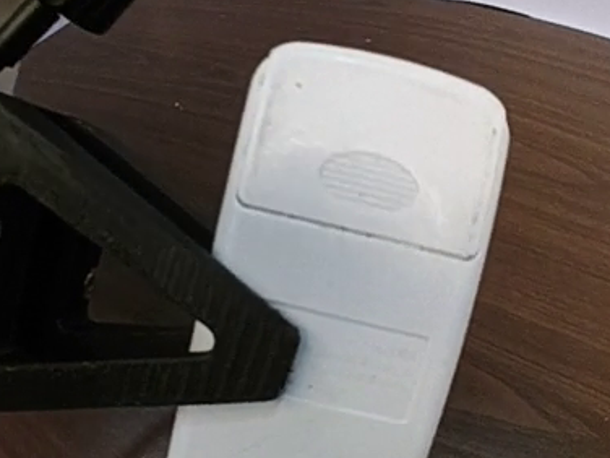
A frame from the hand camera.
- What distance separates the ribbed cover at pixel [367, 177] from the camera, in cm?
- Approximately 10 cm.
- Any idea how far pixel [468, 205] is from the ribbed cover at pixel [367, 177], in cm?
- Somewhere around 2 cm.
- Estimate the distance from the camera to pixel [54, 103]. Report lengths in cm.
- About 48 cm.
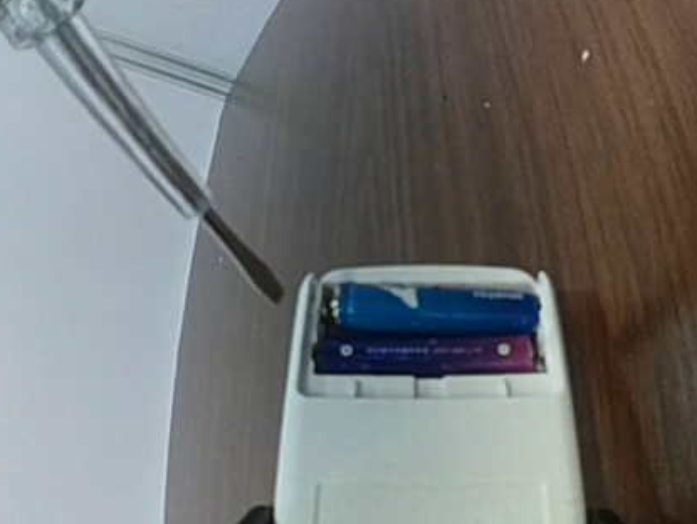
- What distance separates the remote control at pixel [429, 491] from the camera, in cm?
- Approximately 9 cm.
- Any idea how far the batteries at pixel [429, 331] is from the remote control at pixel [429, 491], in cm?
- Somewhere around 3 cm.
- Estimate the distance from the camera to the batteries at pixel [429, 331]. Report lengths in cm.
- About 11 cm.
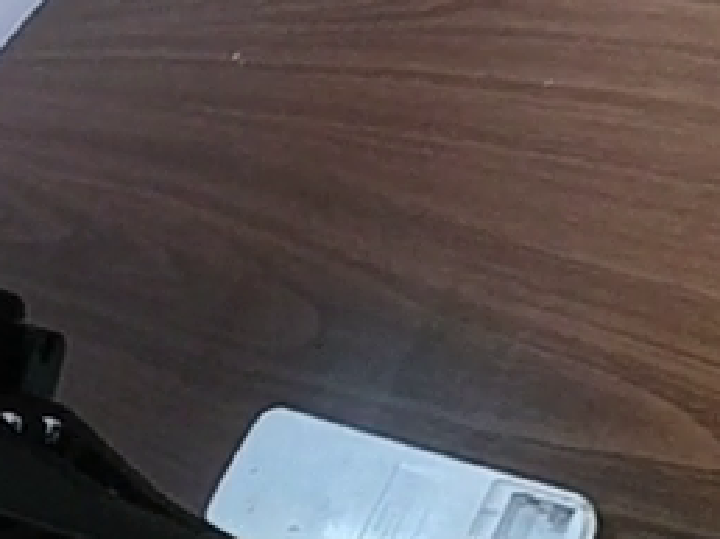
- What distance separates the white remote control at pixel [383, 515] from the camera, in cm?
- Approximately 30 cm.
- Any idea how far the white remote control at pixel [383, 515] is from pixel [606, 431], in cm?
- Somewhere around 8 cm.
- Estimate the distance from the camera to pixel [157, 238]. Report lengths in cm.
- About 46 cm.
